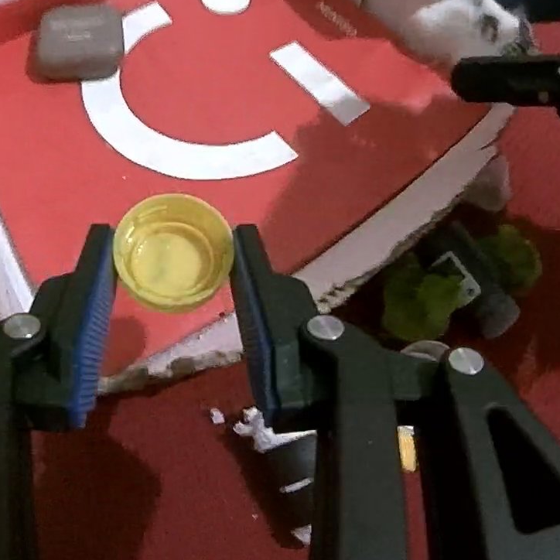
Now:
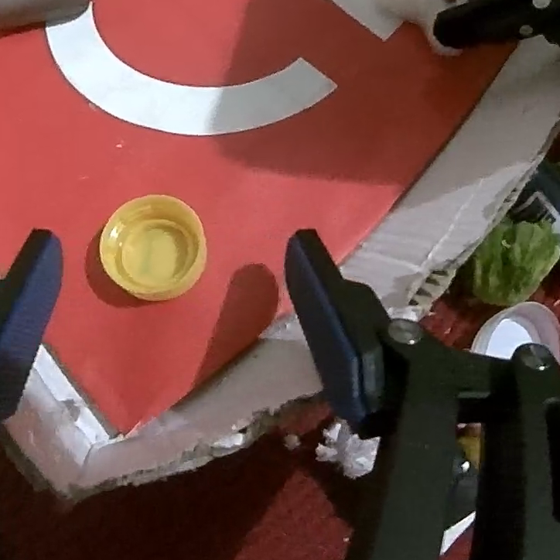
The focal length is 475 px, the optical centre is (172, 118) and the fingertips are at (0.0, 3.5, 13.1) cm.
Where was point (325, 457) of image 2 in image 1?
[242, 431]
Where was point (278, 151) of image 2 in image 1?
[243, 198]
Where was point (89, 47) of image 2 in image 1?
[112, 103]
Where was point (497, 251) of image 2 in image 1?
[405, 293]
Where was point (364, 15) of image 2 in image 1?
[332, 105]
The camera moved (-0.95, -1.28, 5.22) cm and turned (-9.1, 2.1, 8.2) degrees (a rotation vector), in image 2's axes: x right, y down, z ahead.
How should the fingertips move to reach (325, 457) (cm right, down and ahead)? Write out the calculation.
In image 1: (242, 431)
Lens distortion: too large to triangulate
Depth by eye ≈ 10.4 cm
Right of the camera ≈ 4.3 cm
Down from the camera ≈ 9.6 cm
From the fingertips = (right, down, depth) - fingertips = (4.3, 9.6, 10.4) - (0.0, 3.5, 13.1) = (4.3, 6.1, -2.7) cm
Would the fingertips close on that exact spot? no
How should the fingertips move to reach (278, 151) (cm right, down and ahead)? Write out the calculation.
In image 1: (243, 198)
Lens distortion: small
With the camera's turn undone = (243, 198) rotated by (9.1, -2.1, -8.2) degrees = (230, 112)
Disparity in x = 230 - 278 = -48 px
Pixels from centre = 230 - 172 = 58 px
Depth = (focal length × move right - pixels from centre × move ahead) / disparity = (475 × (-0.95) - 58 × 5.22) / (-48) = (-451.25 - 302.76) / (-48) = -754.01 / (-48) = 15.7 cm
Right of the camera = (x - centre x) × depth / focal length = (278 - 172) × 15.7 / 475 = 3.5 cm
Down from the camera = (y - centre y) × depth / focal length = (151 - 118) × 15.7 / 475 = 1.1 cm
From the fingertips = (right, down, depth) - fingertips = (3.5, 1.1, 15.7) - (0.0, 3.5, 13.1) = (3.5, -2.4, 2.6) cm
Would the fingertips close on that exact spot? no
